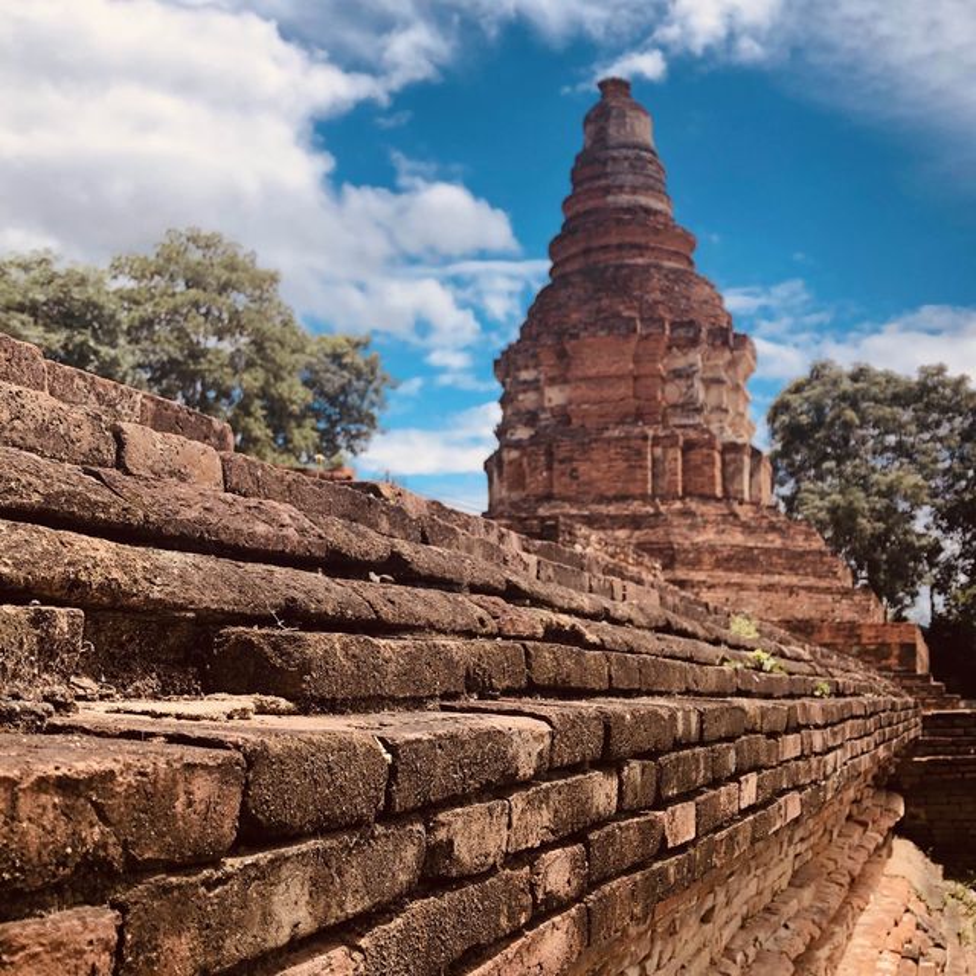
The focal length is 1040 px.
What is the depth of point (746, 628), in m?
8.61
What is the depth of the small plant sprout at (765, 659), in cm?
763.7
